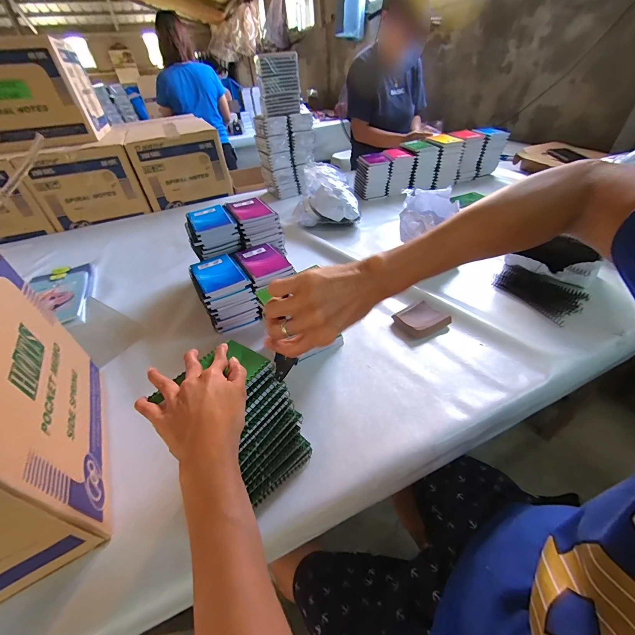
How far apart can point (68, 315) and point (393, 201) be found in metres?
1.111

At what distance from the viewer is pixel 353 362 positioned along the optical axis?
54.2cm

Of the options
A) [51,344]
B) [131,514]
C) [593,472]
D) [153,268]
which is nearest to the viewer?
[131,514]

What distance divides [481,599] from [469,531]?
120 mm

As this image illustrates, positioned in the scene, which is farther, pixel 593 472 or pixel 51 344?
pixel 593 472

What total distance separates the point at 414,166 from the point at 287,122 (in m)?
0.525

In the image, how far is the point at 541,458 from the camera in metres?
1.202

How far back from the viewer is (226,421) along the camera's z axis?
26.8 centimetres

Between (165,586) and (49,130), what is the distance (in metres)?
1.577

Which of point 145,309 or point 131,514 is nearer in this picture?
point 131,514

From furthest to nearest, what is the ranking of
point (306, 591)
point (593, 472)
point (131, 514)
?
point (593, 472) → point (306, 591) → point (131, 514)

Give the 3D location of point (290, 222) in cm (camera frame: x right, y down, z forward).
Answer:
(-9.5, -33.9, 104.0)

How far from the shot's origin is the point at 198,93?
203.3 centimetres

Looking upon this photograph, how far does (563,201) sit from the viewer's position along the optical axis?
27.2 cm

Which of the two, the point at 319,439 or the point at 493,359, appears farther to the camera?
the point at 493,359

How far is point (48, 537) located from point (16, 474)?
3.72 inches

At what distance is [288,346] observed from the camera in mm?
304

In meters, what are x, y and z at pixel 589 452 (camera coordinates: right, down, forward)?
(1.108, 0.549, 1.188)

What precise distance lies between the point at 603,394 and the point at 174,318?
1.724 m

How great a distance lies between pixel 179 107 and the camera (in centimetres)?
207.3

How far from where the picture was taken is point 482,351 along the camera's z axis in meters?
0.537

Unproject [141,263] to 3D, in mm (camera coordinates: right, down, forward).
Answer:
(-545, -167, 904)

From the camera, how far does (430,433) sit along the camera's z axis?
1.385 feet
